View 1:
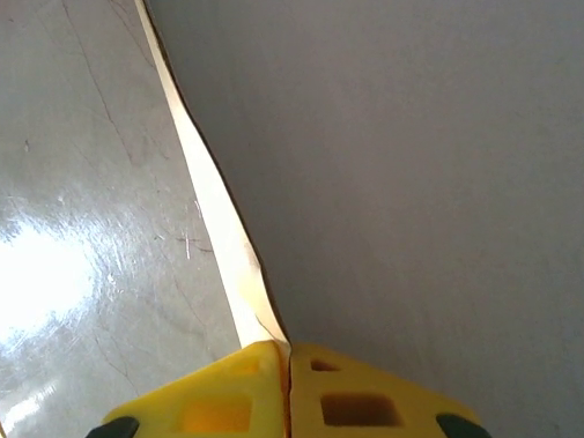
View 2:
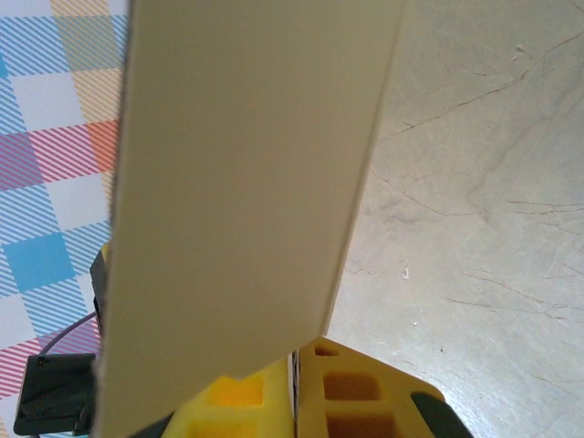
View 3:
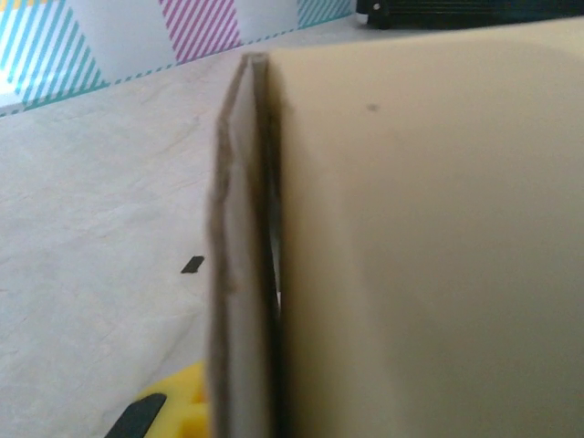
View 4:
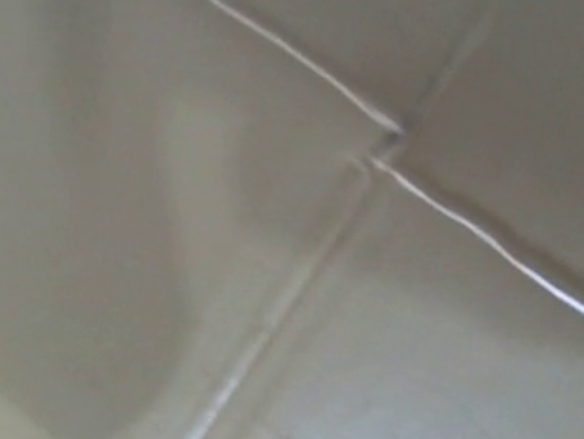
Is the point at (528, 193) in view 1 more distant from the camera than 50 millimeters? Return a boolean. True
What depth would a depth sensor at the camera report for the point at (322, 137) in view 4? ~95 millimeters
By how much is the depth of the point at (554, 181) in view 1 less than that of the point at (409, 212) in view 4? 24 millimeters
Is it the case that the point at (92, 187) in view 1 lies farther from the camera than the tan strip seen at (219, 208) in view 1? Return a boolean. True
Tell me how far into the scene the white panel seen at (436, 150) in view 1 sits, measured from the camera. ~79 millimeters
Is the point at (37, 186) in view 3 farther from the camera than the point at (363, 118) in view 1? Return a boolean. True
